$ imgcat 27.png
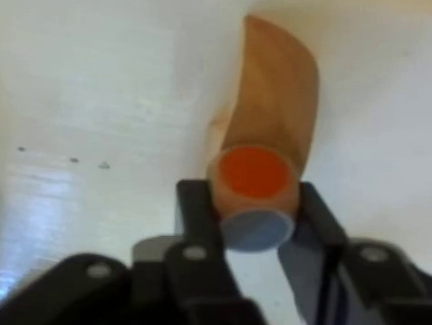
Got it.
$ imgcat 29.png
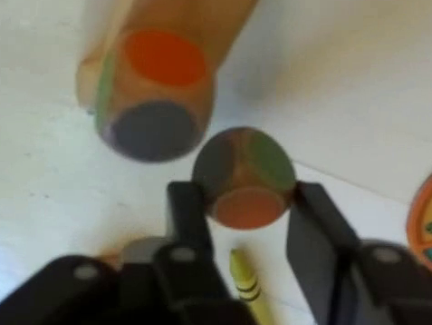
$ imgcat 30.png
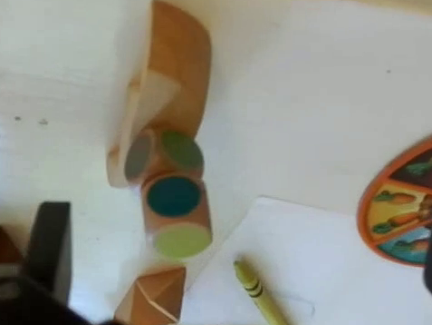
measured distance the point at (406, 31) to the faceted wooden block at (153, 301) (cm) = 15.7
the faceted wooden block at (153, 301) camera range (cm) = 30.2
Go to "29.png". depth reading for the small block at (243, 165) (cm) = 15.8
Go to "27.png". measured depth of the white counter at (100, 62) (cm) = 17.3
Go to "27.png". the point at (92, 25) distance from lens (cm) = 16.5
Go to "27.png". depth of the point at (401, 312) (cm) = 10.6
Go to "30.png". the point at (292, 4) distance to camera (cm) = 21.5
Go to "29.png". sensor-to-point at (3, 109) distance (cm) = 16.9
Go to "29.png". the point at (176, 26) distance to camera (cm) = 12.2
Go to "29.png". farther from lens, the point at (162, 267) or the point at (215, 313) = point at (162, 267)
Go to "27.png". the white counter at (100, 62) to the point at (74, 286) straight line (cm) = 7.7
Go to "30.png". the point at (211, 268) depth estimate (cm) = 31.7
